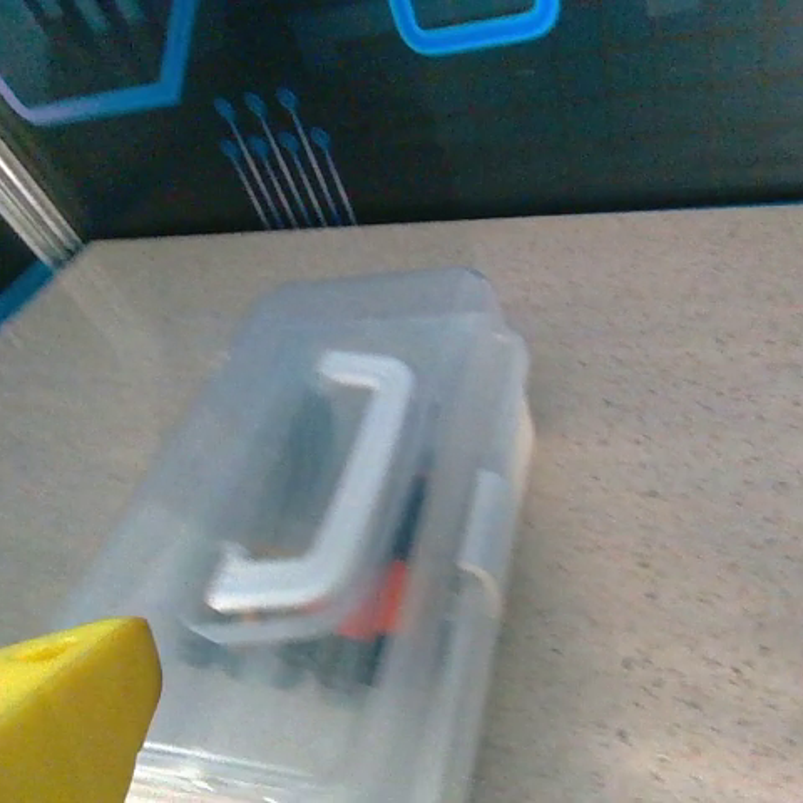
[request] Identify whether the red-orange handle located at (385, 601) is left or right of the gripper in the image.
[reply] Left
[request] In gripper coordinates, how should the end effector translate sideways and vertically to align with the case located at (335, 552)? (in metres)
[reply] Left 0.052 metres, down 0.083 metres
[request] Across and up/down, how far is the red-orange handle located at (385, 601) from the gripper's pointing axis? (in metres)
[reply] Left 0.034 metres, down 0.104 metres
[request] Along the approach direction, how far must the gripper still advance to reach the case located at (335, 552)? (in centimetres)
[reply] 12.5 centimetres
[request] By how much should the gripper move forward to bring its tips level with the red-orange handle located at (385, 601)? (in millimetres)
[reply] 123 millimetres
